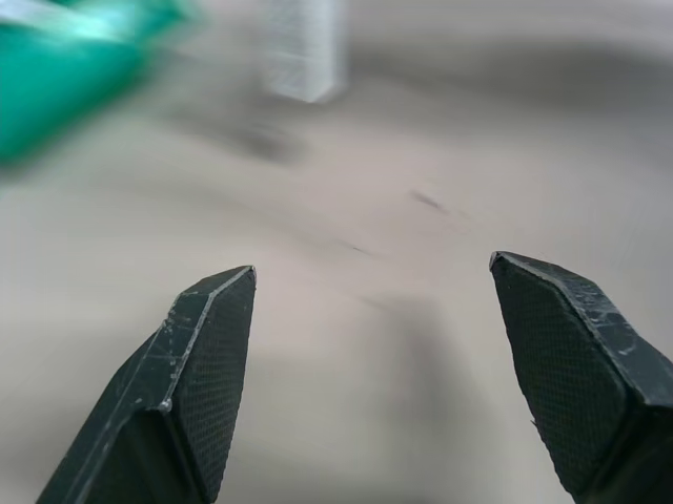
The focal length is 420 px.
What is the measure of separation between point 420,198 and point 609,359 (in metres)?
0.091

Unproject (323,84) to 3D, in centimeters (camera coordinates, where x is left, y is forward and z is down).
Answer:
(0.6, 18.0, -7.4)

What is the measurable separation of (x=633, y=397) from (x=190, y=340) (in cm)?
6.4

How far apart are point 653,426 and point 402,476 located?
0.161 ft

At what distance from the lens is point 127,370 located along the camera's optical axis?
6.2cm

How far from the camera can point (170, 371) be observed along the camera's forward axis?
0.197 feet

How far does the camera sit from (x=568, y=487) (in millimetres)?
70

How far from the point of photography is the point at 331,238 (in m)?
0.135

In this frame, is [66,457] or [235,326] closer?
[66,457]

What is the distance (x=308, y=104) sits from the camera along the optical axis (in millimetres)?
184

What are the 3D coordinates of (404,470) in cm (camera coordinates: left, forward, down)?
(-1.4, 8.7, 4.6)

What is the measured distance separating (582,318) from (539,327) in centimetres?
1.3

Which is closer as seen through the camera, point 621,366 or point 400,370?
point 621,366

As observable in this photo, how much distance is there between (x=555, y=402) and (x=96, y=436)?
0.072 m

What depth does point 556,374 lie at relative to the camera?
7.1cm

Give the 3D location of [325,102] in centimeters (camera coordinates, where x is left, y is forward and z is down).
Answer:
(0.5, 18.5, -6.8)

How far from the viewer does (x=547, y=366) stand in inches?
2.94

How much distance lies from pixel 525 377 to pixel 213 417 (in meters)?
0.062

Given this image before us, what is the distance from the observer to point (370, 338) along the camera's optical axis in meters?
0.111

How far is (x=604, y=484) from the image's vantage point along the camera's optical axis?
0.203 feet
